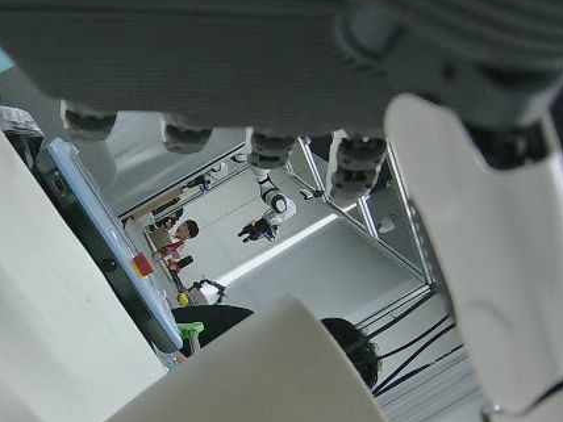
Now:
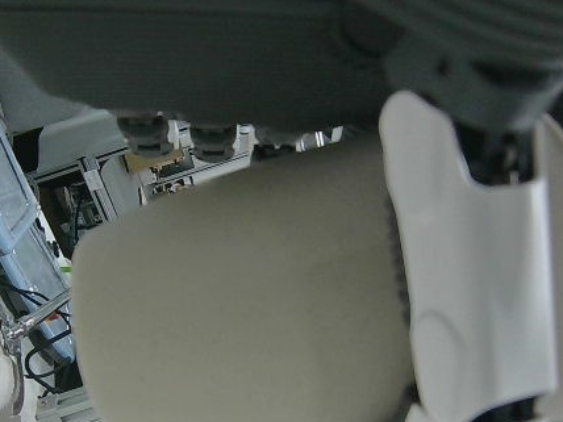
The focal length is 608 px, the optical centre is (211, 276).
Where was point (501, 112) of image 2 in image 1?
on the gripper
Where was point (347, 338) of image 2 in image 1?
out of view
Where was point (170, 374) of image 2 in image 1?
out of view
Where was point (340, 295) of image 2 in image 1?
out of view
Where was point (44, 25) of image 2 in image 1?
on the gripper
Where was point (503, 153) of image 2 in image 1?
on the gripper
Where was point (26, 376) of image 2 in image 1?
out of view
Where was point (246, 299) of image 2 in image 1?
out of view
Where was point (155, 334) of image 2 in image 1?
out of view
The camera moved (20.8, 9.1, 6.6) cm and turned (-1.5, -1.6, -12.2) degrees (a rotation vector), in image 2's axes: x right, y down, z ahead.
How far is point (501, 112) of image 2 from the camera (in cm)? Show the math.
In image 1: it moves with the camera, so can't triangulate
Estimated depth ≈ 6.9 cm
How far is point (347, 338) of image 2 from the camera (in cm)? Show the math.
In image 1: out of view, so can't triangulate
Estimated depth ≈ 10.4 cm
